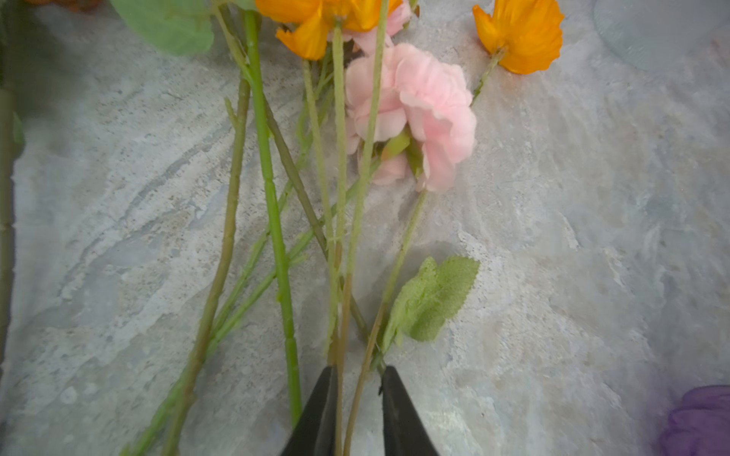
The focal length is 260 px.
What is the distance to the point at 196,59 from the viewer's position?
6.13 inches

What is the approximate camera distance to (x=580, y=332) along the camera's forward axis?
15.7 centimetres

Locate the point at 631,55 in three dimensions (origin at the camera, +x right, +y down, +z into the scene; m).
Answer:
(0.253, -0.155, 0.237)

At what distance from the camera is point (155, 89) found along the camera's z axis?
14.7 centimetres

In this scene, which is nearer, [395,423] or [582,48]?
[395,423]

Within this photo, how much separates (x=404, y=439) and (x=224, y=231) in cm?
11.9

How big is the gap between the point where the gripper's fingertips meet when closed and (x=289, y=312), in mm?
46

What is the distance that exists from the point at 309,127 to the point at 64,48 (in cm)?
14.0

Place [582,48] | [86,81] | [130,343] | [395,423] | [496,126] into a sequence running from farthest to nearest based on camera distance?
[582,48], [496,126], [86,81], [130,343], [395,423]

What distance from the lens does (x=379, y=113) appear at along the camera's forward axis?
0.405 ft

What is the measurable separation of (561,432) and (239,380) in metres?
0.173

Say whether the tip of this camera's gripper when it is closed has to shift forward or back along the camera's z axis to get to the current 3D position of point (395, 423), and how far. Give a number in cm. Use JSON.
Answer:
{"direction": "back", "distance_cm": 2.7}

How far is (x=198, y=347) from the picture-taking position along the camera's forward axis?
11.3cm

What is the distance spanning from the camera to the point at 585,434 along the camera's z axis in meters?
0.142

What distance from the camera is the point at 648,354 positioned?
0.533 feet

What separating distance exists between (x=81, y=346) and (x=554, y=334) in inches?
9.62

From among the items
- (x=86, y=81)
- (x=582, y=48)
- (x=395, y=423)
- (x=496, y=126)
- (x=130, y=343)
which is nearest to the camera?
(x=395, y=423)

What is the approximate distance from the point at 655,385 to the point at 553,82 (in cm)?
21.2

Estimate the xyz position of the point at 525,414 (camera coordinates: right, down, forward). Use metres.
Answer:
(0.091, 0.092, 0.139)

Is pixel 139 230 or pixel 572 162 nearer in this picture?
pixel 139 230

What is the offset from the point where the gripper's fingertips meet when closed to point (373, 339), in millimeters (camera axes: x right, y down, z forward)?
(8, 0, 37)

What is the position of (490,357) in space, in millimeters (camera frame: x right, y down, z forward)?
(74, 65, 144)

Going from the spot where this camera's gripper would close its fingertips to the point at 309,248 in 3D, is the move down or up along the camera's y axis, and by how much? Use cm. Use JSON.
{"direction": "up", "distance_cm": 4.3}

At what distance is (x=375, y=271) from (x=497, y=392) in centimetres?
9.1

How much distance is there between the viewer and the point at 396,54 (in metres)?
0.120

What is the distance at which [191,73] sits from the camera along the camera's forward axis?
15.3 cm

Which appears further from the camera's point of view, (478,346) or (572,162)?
(572,162)
